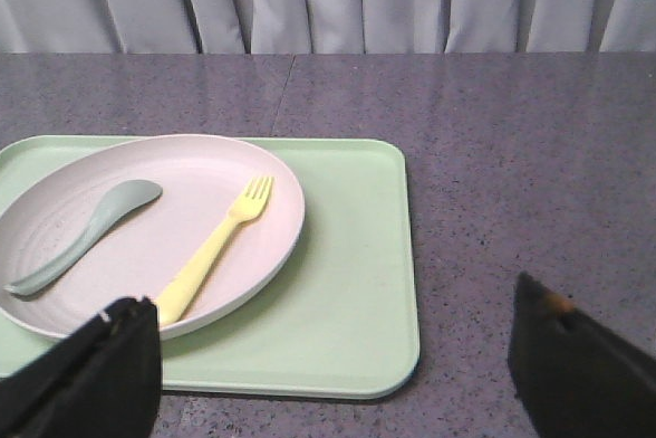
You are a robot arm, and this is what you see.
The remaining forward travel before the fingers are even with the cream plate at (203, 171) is 35.9 cm.
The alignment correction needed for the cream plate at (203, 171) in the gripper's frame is 10.9 cm to the left and 9.1 cm down.
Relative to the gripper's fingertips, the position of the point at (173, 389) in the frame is lower.
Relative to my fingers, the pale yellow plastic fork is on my left.
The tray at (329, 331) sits 24.1 cm from the gripper's fingertips.
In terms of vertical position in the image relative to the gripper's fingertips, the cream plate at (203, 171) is further up.
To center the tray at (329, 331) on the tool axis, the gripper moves 0.2 cm to the right and 14.1 cm down.
